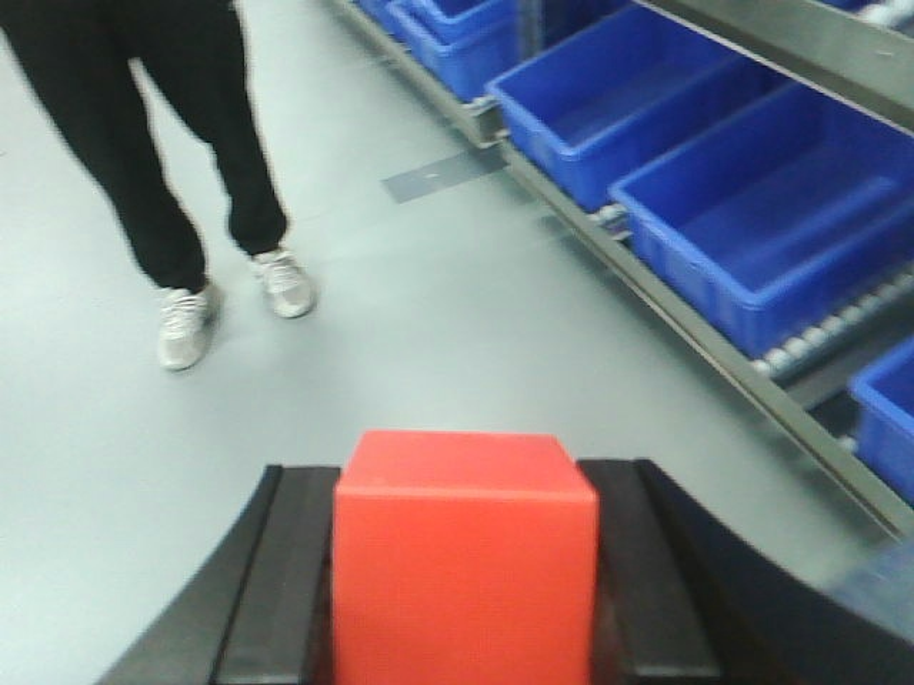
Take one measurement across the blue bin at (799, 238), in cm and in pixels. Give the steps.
Physical size ≈ 38.0 cm
Edges: (730, 119), (838, 305)
Size in pixels = sqrt((838 - 730)^2 + (305 - 119)^2) = 215 px
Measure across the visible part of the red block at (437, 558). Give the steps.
Physical size ≈ 3.2 cm
Edges: (333, 558), (596, 558)
Size in pixels = 596 - 333 = 263 px
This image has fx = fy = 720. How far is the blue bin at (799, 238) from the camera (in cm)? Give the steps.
Depth = focal length * physical size / size in pixels = 720 * 38.0 / 215 = 127.3 cm
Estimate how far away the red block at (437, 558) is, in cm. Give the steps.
Depth = focal length * physical size / size in pixels = 720 * 3.2 / 263 = 8.8 cm
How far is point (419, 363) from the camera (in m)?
1.45
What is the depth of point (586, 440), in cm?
125.5
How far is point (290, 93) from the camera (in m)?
2.46
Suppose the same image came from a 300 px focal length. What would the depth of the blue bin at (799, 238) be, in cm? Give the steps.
Depth = focal length * physical size / size in pixels = 300 * 38.0 / 215 = 53.0 cm
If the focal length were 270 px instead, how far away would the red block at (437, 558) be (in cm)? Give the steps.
Depth = focal length * physical size / size in pixels = 270 * 3.2 / 263 = 3.3 cm
